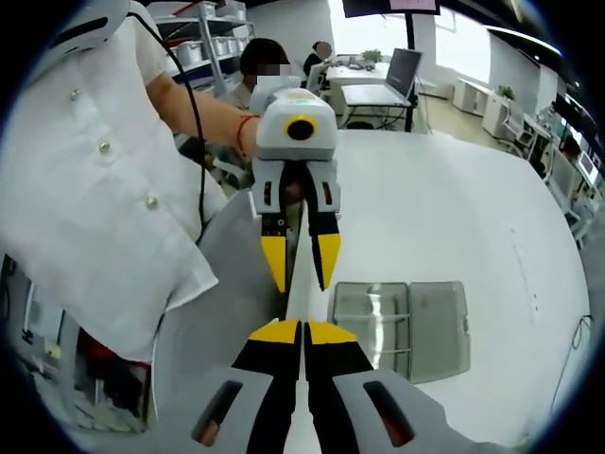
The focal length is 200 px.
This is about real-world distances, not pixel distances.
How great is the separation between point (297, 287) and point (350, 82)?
2125 millimetres

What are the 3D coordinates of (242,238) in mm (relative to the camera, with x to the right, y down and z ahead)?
(-97, 12, 308)

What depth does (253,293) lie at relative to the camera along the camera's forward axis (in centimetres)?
30.7

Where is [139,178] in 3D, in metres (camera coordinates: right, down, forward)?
(-0.167, -0.054, 0.148)

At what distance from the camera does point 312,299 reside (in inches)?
12.98

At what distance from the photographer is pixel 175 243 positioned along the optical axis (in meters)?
0.19

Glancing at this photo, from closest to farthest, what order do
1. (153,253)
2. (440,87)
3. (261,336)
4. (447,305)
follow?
(261,336), (153,253), (447,305), (440,87)

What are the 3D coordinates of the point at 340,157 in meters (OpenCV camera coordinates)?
(0.114, -0.225, 0.575)

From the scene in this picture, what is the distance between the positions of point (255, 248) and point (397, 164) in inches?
18.47

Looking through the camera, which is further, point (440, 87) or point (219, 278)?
point (440, 87)

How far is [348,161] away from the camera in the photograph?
1.834 feet

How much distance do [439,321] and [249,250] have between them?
0.33m

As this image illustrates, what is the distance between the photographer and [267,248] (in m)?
0.16

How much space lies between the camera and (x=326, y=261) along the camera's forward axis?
0.17 metres

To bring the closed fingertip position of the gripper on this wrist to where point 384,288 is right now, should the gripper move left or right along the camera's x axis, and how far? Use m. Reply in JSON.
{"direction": "right", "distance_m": 0.121}

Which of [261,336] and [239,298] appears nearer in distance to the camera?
[261,336]

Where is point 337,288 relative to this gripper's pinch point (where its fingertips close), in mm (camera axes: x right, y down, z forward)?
(46, 23, 164)

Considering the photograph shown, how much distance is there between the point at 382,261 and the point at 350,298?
9.5 cm

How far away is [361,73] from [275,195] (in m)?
2.47

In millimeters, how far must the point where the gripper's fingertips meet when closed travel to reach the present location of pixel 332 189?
122

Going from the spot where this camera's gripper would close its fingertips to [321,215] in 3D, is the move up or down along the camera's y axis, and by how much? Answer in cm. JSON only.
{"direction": "up", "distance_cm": 7.6}

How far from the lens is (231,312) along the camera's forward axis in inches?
10.42

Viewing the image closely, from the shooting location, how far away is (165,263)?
18.1cm

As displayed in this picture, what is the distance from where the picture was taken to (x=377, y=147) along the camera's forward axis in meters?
0.59

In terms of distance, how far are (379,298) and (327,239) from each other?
0.20 meters

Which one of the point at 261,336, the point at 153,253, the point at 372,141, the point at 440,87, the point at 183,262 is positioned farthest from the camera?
the point at 440,87

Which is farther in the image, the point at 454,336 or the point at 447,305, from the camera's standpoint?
the point at 447,305
